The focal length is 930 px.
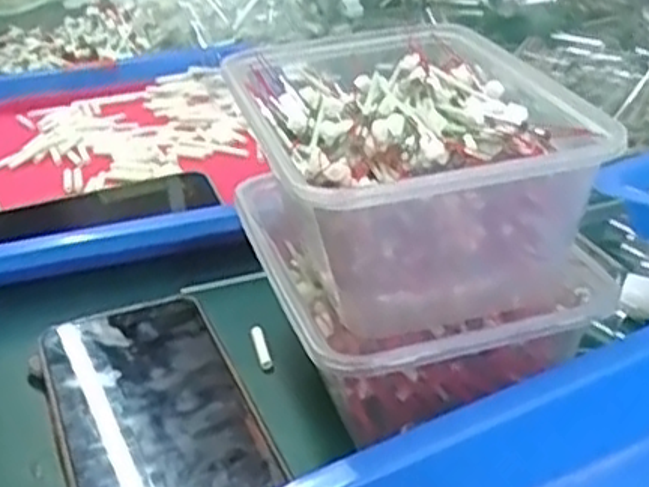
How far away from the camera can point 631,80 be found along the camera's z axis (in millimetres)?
635

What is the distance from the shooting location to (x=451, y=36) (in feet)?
1.433

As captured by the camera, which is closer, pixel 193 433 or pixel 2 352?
pixel 193 433

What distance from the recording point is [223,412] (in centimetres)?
38.0

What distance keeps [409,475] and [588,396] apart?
0.073 meters

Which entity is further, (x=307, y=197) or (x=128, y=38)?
(x=128, y=38)

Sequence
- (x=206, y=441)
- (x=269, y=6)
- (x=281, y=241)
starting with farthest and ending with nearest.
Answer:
(x=269, y=6), (x=281, y=241), (x=206, y=441)

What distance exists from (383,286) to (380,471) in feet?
0.241

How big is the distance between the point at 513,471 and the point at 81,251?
0.268 meters

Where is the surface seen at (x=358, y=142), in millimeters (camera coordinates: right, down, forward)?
(13, -38, 344)

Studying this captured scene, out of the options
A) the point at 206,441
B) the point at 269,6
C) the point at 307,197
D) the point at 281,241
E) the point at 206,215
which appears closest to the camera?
the point at 307,197

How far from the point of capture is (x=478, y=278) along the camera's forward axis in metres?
0.353

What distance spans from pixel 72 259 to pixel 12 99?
31.0cm

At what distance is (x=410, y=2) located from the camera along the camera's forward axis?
98.3cm

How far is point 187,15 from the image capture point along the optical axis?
916 mm

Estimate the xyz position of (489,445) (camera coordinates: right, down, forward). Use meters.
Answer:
(0.057, 0.070, 0.321)

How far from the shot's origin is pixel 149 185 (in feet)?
1.986

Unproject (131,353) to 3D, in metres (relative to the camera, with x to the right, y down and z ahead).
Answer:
(-0.087, 0.050, 0.421)

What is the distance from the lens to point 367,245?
349 mm

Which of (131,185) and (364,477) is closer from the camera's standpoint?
(364,477)

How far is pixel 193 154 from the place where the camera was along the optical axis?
63.8 cm

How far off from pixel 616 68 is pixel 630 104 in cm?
5.2

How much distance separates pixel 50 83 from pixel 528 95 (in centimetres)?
49.7
